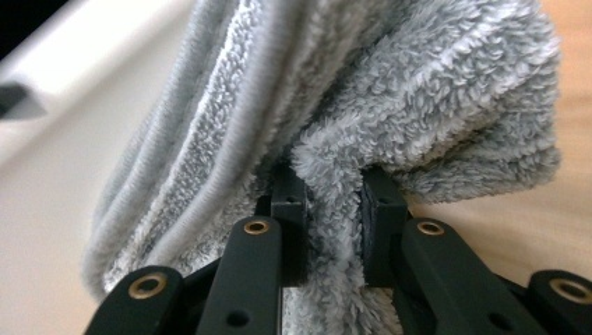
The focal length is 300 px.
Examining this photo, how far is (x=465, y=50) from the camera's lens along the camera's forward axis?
2.88 inches

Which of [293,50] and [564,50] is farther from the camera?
[564,50]

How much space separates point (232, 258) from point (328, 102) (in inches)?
2.12

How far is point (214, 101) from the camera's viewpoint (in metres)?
0.092

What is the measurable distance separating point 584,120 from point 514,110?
10.4 cm

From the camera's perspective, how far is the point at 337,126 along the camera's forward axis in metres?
0.087

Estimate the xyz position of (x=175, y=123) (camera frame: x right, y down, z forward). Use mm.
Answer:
(-40, -15, 101)

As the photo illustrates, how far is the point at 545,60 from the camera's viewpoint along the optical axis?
7.2 cm

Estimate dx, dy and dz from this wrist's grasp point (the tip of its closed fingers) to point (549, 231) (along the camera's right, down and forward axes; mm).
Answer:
(100, 21, 17)

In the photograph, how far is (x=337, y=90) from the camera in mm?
92

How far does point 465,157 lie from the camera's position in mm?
89

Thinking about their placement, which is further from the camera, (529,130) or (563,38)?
(563,38)

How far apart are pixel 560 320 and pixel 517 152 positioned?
0.046 meters

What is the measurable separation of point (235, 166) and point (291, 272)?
0.113 feet

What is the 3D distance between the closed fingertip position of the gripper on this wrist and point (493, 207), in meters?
0.092

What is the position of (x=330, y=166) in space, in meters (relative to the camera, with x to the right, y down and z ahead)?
(0.010, 0.000, 0.086)

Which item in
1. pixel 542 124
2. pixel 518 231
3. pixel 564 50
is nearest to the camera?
pixel 542 124

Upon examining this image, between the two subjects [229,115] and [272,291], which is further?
[229,115]

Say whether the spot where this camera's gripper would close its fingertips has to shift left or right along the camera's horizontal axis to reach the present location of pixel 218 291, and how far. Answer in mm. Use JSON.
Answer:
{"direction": "left", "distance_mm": 22}

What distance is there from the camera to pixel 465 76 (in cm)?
7.4

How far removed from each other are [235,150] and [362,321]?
5.9cm

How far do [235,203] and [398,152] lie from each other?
52 millimetres

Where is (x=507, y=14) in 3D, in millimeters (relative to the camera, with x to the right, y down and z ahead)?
(50, -36, 71)

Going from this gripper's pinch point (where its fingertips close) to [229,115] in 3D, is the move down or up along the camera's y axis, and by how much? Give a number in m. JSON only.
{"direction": "up", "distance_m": 0.022}

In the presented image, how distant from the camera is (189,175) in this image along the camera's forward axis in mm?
95

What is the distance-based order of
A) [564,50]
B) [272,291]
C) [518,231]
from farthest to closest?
1. [564,50]
2. [518,231]
3. [272,291]

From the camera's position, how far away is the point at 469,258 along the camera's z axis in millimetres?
62
